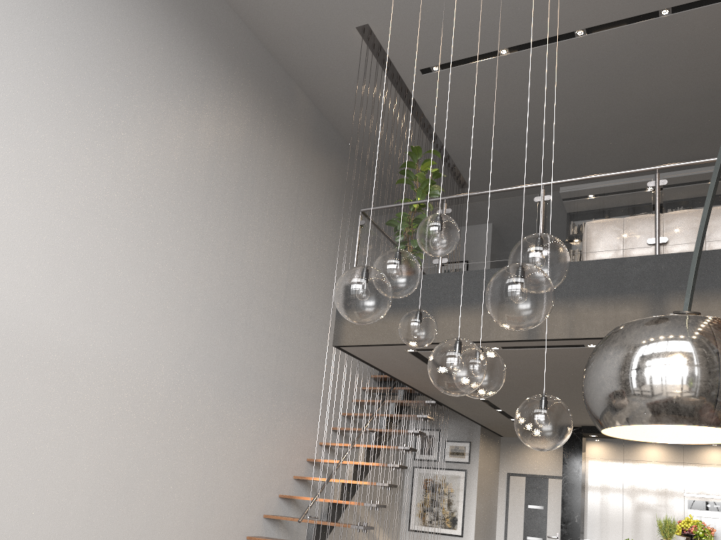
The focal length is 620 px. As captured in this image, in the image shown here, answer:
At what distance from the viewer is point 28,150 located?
4.41 m

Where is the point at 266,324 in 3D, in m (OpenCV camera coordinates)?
(-1.00, 0.57, 6.60)

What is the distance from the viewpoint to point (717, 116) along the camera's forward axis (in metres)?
7.38

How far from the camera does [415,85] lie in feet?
24.3

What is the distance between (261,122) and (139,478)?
3.89m

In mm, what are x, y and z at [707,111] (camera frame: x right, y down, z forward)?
(3862, -1739, 7315)

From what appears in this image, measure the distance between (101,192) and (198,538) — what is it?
10.1 ft

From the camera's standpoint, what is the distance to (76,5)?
4.95 metres

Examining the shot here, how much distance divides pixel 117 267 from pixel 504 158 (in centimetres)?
545

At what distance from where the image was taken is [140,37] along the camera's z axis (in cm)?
549

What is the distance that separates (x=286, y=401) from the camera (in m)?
6.79

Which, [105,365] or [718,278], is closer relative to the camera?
[718,278]

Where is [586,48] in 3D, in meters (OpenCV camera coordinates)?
(2.25, -2.17, 6.64)

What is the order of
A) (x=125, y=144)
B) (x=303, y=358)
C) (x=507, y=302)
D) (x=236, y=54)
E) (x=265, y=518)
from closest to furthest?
1. (x=507, y=302)
2. (x=125, y=144)
3. (x=265, y=518)
4. (x=236, y=54)
5. (x=303, y=358)

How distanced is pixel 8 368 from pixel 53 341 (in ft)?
1.23

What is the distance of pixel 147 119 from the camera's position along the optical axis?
17.8ft

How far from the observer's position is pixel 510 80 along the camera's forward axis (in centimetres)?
719

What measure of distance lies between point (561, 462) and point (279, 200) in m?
6.14

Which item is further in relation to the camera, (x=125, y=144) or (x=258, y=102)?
(x=258, y=102)

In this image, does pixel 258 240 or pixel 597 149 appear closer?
pixel 258 240

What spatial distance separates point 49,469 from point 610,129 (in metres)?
6.98

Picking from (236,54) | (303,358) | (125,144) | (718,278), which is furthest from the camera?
(303,358)

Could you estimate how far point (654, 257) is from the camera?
14.8 ft
